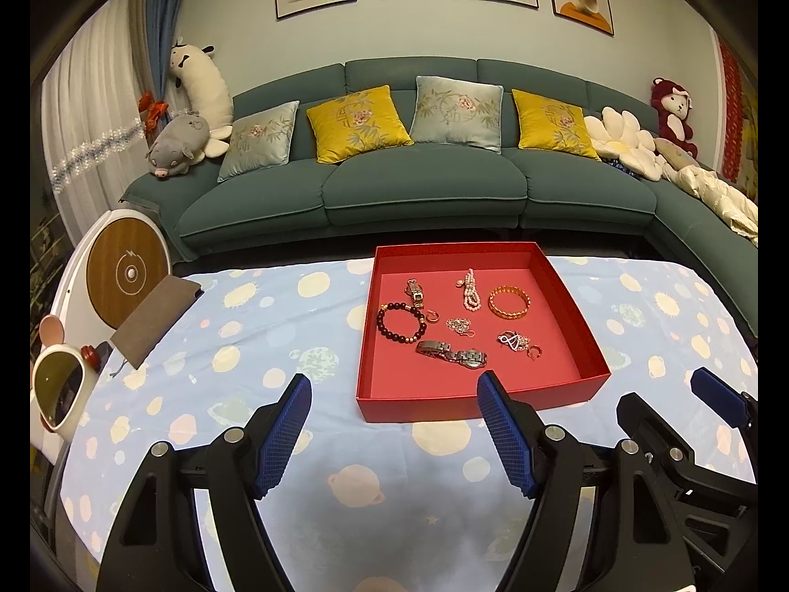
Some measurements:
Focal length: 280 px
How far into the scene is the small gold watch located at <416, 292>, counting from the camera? 37.1 cm
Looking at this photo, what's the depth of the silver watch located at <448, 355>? 30.0 cm
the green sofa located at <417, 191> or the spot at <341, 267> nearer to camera The spot at <341, 267>
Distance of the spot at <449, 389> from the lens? 27.4 cm
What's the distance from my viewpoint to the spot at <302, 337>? 34.3 cm
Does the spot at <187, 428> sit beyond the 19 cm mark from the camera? Yes
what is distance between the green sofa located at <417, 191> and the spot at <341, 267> 52.9 cm
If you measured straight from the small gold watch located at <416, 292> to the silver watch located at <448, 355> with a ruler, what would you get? 10.6 cm
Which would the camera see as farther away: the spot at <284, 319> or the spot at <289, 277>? The spot at <289, 277>
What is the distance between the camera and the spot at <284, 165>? 106.3 cm
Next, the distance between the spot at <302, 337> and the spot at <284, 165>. 104.2 cm
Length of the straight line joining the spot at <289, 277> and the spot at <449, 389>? 31.2 cm
